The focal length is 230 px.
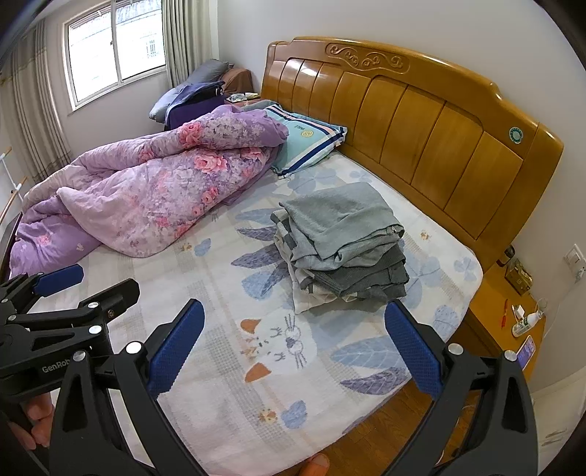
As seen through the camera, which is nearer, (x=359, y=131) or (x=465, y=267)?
(x=465, y=267)

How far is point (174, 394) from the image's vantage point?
0.39 m

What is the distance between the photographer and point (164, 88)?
2.20 m

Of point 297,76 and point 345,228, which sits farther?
point 297,76

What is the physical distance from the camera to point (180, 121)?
172.1 cm

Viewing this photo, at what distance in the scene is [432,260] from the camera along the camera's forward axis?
0.64 m

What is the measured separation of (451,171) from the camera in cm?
65.4

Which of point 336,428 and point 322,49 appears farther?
point 322,49

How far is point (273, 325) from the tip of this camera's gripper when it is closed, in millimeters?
434

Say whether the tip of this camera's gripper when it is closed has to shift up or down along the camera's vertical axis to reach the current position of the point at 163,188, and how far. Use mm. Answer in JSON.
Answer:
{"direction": "up", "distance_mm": 219}

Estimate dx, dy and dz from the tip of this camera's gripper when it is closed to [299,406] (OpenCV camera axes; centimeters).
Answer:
(1.1, 32.3, 26.6)

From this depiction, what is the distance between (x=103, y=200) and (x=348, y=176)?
1.01 metres

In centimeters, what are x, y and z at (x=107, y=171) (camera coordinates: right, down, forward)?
(-103.3, -38.6, 89.7)

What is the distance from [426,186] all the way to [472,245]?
0.29 meters

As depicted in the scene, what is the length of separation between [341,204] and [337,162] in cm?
50.7

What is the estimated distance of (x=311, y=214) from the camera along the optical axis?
0.60 m

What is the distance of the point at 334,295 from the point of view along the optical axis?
1.742ft

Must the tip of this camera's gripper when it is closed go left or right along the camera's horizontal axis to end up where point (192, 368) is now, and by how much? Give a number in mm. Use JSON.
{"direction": "left", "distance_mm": 241}

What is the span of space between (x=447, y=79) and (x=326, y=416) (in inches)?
43.32

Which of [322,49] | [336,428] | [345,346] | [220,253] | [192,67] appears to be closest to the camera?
[336,428]

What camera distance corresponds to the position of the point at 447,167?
0.66m

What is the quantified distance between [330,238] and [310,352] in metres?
0.28

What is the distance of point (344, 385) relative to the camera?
0.42 meters

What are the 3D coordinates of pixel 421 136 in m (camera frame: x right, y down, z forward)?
(0.497, -0.407, 0.710)

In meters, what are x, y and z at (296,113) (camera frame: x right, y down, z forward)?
(0.022, -0.805, 1.272)

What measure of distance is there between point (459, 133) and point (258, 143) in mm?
754

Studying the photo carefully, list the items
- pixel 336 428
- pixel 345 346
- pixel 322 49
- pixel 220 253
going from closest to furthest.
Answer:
pixel 336 428 < pixel 345 346 < pixel 220 253 < pixel 322 49
